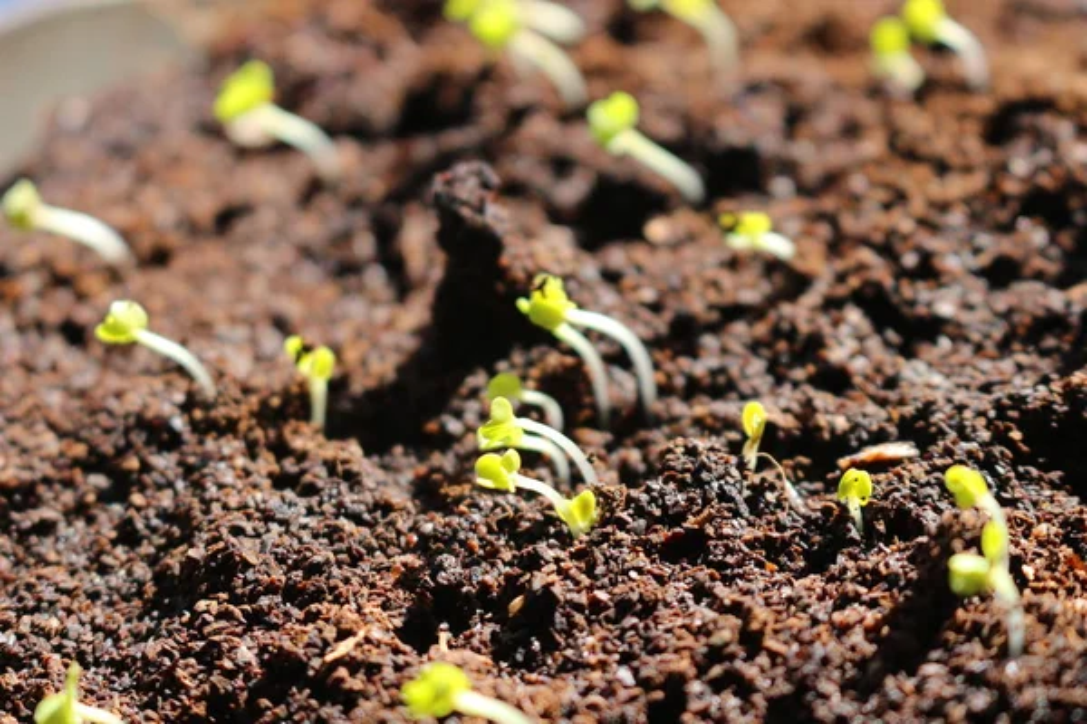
- Give me the depth of the thin white stem seen at (x=627, y=346). Report lengths in m.
- 0.182 m
